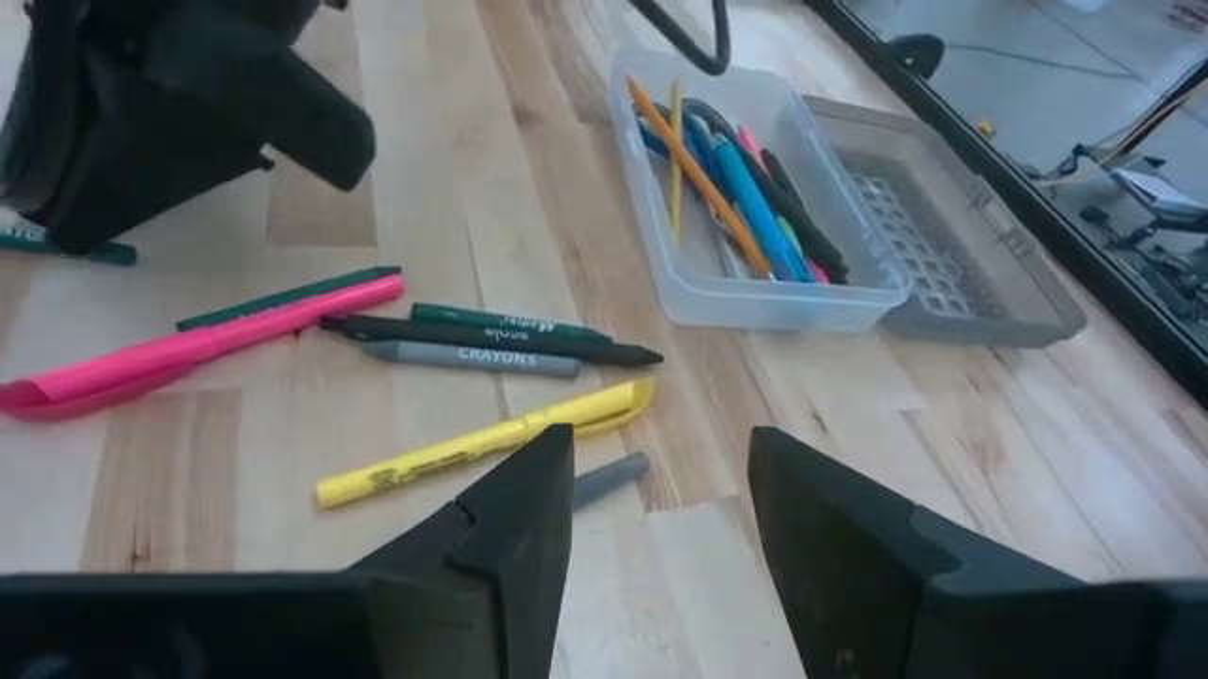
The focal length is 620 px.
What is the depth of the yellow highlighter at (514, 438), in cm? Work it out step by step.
Physical span ~ 13.4 cm
Opposite edges: (317, 501), (652, 395)
Span in pixels = sqrt((652 - 317)**2 + (501 - 395)**2) = 351 px
Depth = focal length * physical span / span in pixels = 620 * 13.4 / 351 = 23.7 cm
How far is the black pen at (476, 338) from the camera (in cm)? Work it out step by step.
Physical span ~ 14.4 cm
Opposite edges: (321, 323), (661, 357)
Span in pixels = sqrt((661 - 321)**2 + (357 - 323)**2) = 342 px
Depth = focal length * physical span / span in pixels = 620 * 14.4 / 342 = 26.1 cm
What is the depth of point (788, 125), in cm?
42.1
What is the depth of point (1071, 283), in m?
0.447
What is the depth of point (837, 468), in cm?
8.6
